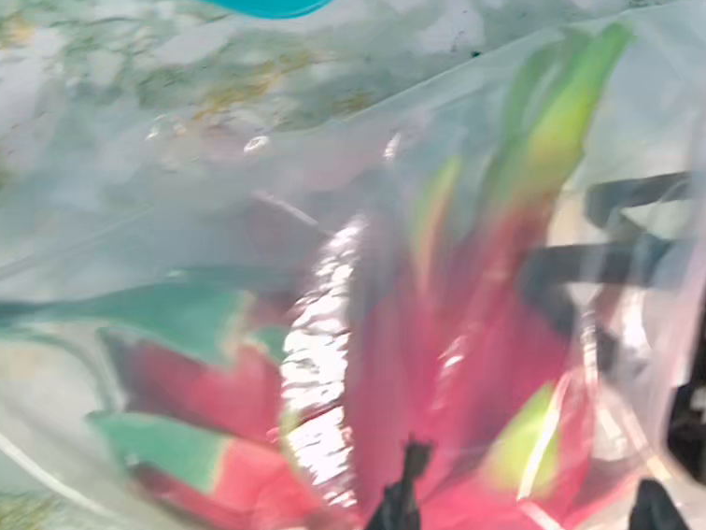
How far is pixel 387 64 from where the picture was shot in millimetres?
322

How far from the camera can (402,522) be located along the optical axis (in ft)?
0.297

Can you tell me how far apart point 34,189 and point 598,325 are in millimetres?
258

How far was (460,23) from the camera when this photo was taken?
320mm

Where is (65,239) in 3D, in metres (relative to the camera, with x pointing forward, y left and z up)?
(0.326, 0.123, 0.014)

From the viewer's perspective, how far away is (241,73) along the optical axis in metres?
0.317

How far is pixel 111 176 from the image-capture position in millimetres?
322

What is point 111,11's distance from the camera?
1.006 feet

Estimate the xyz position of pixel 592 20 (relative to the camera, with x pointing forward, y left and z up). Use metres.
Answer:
(0.325, -0.136, 0.131)

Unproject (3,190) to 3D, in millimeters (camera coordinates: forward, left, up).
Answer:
(319, 146, 34)

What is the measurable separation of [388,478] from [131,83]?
0.208m

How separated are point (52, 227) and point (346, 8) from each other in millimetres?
163

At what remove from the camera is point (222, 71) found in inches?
12.45

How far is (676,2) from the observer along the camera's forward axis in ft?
1.074

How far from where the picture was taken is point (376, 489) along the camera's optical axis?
0.214 metres
